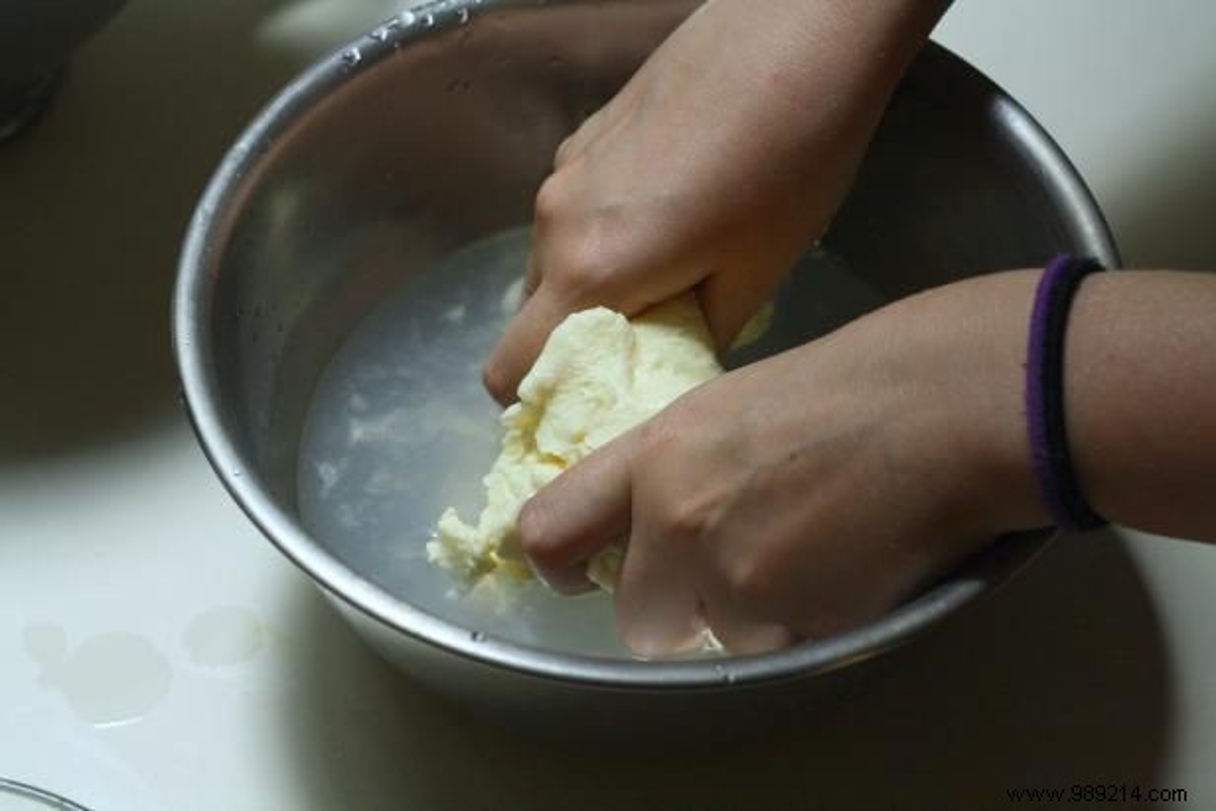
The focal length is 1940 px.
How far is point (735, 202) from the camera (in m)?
0.52
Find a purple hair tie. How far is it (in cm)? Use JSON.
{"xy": [1053, 395], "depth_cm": 42.1}
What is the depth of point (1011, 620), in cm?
55.1
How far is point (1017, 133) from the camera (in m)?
0.55
